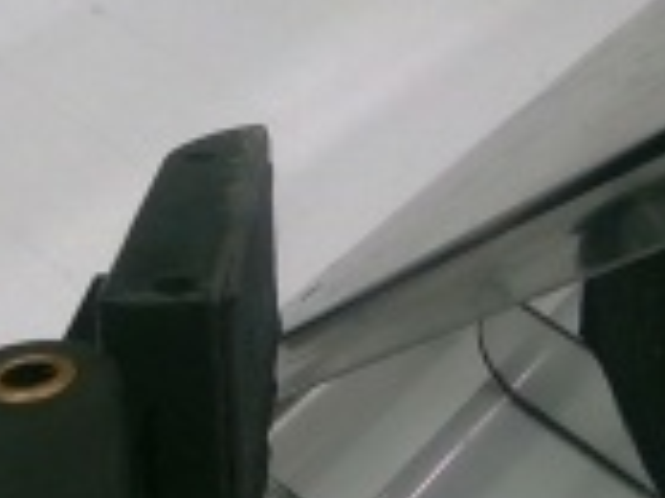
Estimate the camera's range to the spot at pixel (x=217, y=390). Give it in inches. 3.2
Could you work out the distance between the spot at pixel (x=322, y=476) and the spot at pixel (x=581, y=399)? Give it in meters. 0.051
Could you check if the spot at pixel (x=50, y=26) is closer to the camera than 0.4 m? yep
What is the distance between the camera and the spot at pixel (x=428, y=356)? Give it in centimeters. 19.6
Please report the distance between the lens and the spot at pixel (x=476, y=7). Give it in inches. 10.6
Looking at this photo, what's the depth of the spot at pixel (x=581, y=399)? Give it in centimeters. 19.2
